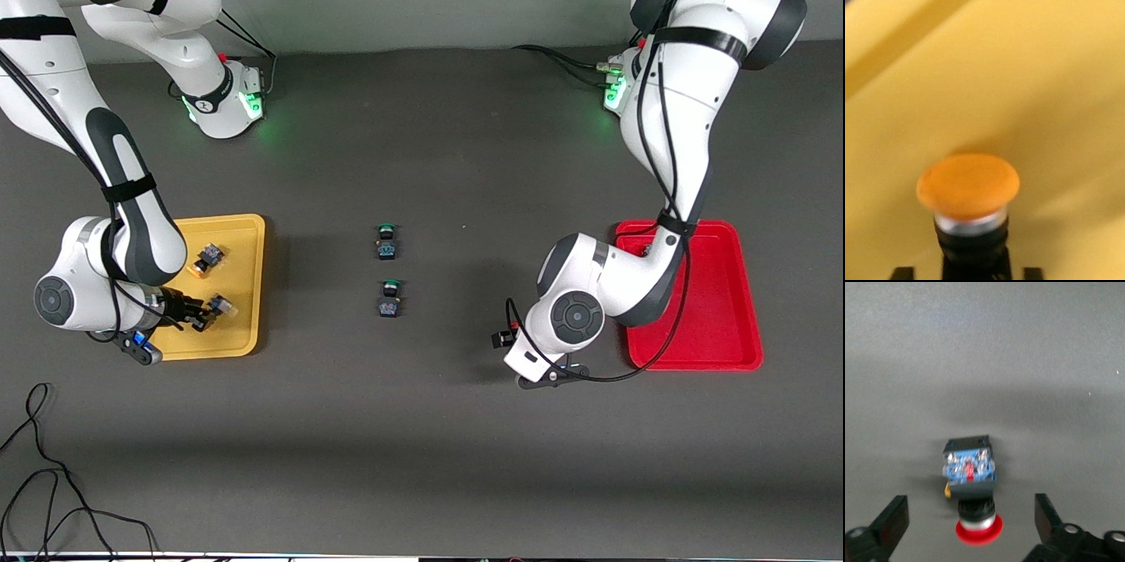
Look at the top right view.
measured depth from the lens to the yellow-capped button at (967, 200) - 0.15 metres.
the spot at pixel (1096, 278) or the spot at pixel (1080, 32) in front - The spot at pixel (1080, 32).
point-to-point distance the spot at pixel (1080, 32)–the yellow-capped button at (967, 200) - 0.08 metres.
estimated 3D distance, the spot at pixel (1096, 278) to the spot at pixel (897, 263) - 0.10 metres.
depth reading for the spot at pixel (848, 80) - 0.15 metres.
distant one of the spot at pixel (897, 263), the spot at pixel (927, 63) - The spot at pixel (897, 263).
